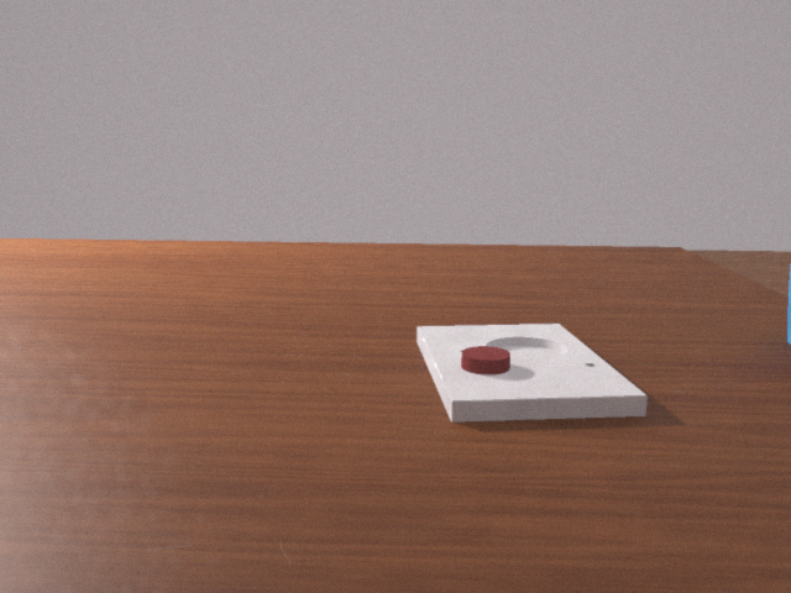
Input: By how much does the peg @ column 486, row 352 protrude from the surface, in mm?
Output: About 7 millimeters.
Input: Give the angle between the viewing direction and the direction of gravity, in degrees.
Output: About 77 deg.
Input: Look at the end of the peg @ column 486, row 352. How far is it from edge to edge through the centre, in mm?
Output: About 24 millimeters.
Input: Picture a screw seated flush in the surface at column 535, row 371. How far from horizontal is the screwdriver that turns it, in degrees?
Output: About 90 deg.
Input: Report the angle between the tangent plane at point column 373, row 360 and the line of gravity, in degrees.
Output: About 90 deg.
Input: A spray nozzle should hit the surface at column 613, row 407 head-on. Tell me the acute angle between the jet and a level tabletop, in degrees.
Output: About 0 deg.
